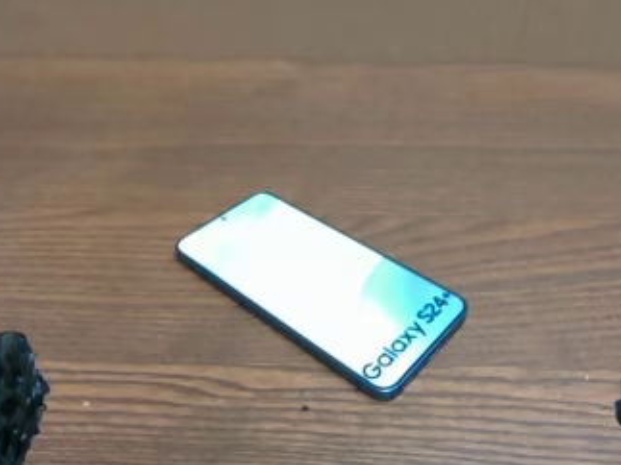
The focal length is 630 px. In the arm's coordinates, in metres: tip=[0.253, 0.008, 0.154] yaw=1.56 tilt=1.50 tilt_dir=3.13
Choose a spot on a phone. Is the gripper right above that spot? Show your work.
Phone: pixel (352, 306)
Going straight down, the gripper lands: below the picture
Error right in the picture ≈ 0.008 m
Error up in the picture ≈ 0.175 m
Picture right, in the arm's axes = (cos(yaw), sin(yaw)) = (cos(1.56), sin(1.56)) = (0.011, 1.000)
Picture up, in the arm's axes = (-sin(yaw), cos(yaw)) = (-1.000, 0.011)
Move = error right × picture right + error up × picture up = 0.008 × (0.011, 1.000) + 0.175 × (-1.000, 0.011) = (-0.175, 0.010) m
New position = tip + move = (0.253, 0.008) + (-0.175, 0.010) = (0.078, 0.018) m
Distance to move = √((-0.175)² + 0.010²) = 0.175 m
Lined up (within 0.02 m)? 0.175 ≥ 0.02, so no
